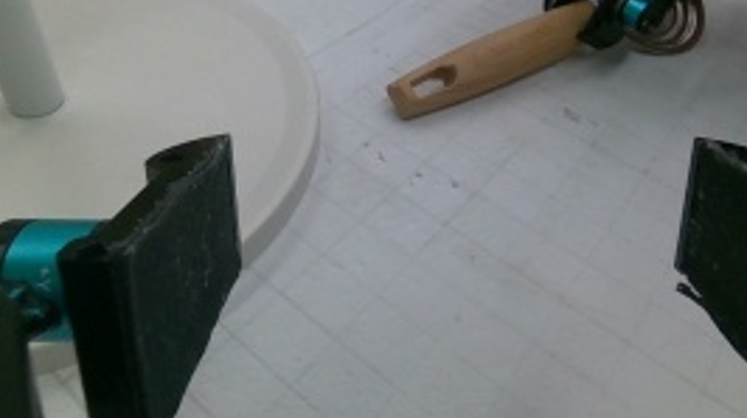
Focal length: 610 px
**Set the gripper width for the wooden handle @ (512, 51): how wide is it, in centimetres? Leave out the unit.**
2.1

